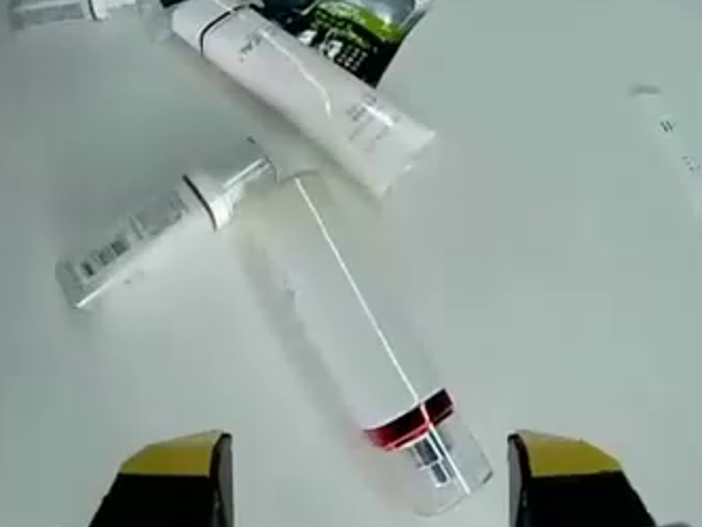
The distance from the camera to the large white tube at (294, 94) exceeds that to the small white pump bottle at (146, 231) by 50 millimetres.
From the camera's viewpoint, the farther of the small grey tube at (77, 3) and the spot at (455, 494) is the small grey tube at (77, 3).
The depth of the round white table at (588, 263) is 257 millimetres.
Judging by eye, the dark green sachet at (352, 5) is 295 millimetres from the camera.
From the viewpoint of this photo, the spot at (495, 358) is 227 millimetres away.
Straight-line distance, the dark green sachet at (352, 5) to the large white tube at (294, 94): 116 millimetres.
Comparing the spot at (588, 121) with the spot at (127, 424), the object at greater depth is the spot at (588, 121).
Between the spot at (576, 136) and the spot at (113, 282), the greater distance from the camera belongs to the spot at (576, 136).
